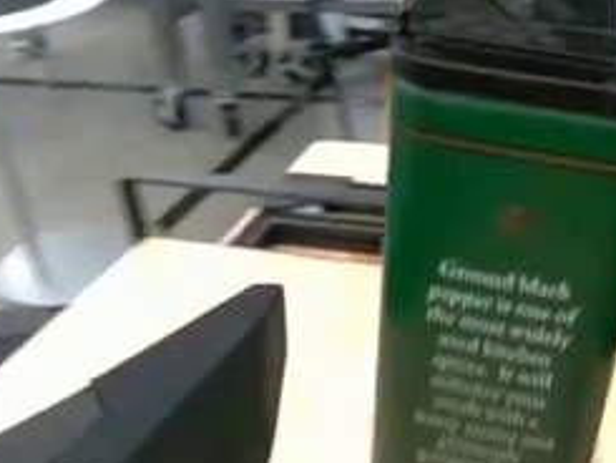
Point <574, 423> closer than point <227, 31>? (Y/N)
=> Y
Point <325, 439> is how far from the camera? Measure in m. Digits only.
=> 0.250
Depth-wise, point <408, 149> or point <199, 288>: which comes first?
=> point <408, 149>
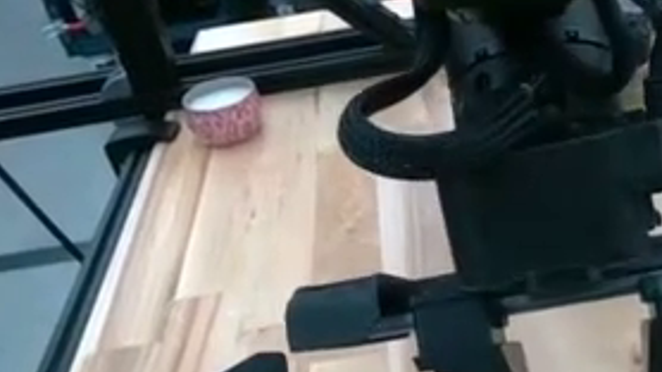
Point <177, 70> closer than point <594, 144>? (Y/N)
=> N
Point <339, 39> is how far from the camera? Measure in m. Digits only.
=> 0.740
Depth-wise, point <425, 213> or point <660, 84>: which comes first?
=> point <660, 84>
